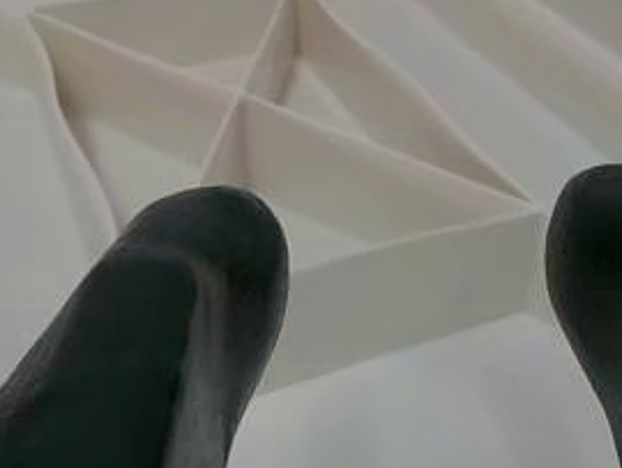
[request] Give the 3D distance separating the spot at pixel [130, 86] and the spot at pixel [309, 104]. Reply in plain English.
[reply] Approximately 2.5 inches.
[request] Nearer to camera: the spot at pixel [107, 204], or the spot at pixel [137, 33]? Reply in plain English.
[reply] Looks like the spot at pixel [107, 204].
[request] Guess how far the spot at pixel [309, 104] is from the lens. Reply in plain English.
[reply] Close to 12.7 inches.
